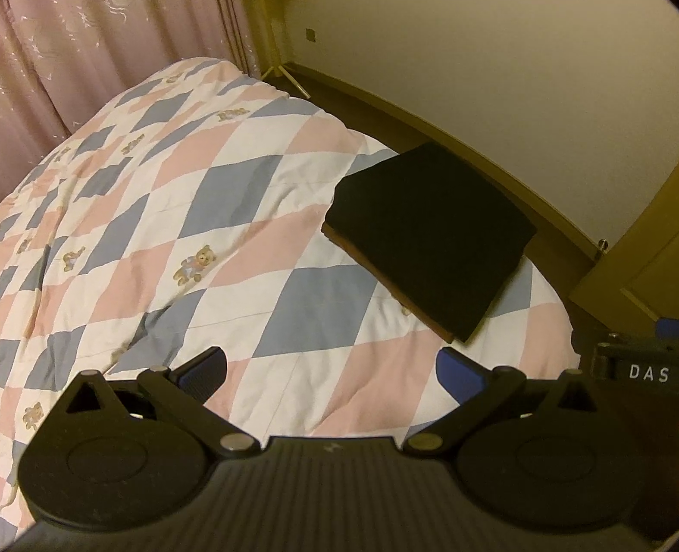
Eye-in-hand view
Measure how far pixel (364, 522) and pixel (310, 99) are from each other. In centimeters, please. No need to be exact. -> The actual distance between pixel (364, 522) and pixel (310, 99) is close to 205 centimeters.
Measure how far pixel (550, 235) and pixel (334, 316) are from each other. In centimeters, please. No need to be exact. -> The actual distance between pixel (550, 235) and pixel (334, 316) is close to 125 centimeters.
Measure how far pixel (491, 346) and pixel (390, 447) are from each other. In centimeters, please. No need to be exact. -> The actual distance between pixel (491, 346) and pixel (390, 447) is close to 39 centimeters.
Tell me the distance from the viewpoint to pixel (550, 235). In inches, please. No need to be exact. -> Measured from the camera, pixel (550, 235) is 47 inches away.
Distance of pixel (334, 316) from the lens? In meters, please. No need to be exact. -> The depth of pixel (334, 316) is 0.44 meters.
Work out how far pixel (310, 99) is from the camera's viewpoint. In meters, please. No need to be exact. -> In this image, the depth of pixel (310, 99) is roughly 1.74 meters.
